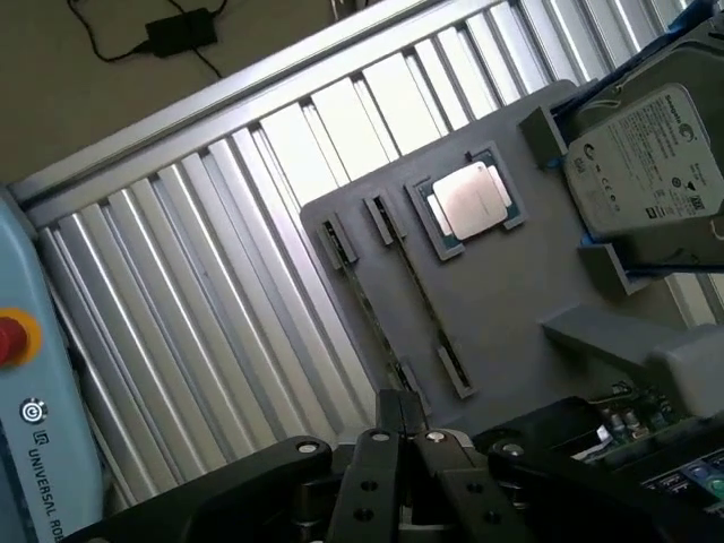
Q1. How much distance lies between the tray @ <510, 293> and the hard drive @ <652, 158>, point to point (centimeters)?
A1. ~12.1 cm

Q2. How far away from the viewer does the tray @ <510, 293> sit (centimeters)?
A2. ~30.5 cm

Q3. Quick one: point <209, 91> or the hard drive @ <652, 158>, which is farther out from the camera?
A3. point <209, 91>

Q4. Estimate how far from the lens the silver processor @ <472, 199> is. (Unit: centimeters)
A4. ~29.0 cm

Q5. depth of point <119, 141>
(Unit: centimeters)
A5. ~31.4 cm

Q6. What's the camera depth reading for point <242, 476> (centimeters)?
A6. ~9.0 cm

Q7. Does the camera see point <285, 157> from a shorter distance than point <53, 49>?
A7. yes

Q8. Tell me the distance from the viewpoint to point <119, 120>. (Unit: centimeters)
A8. ~121.3 cm

